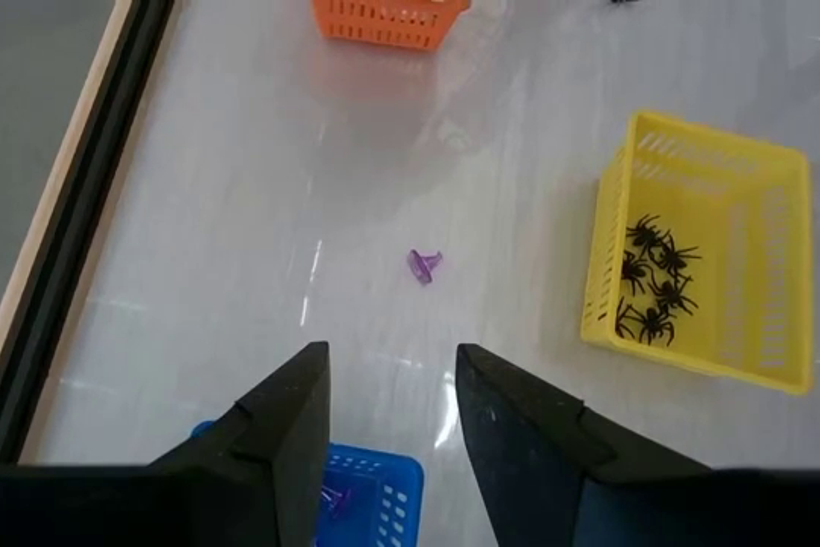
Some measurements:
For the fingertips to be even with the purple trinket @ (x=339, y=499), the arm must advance 122 mm.
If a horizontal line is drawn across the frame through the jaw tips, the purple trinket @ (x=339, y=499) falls below it.
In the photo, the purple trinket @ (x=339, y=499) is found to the left of the gripper.
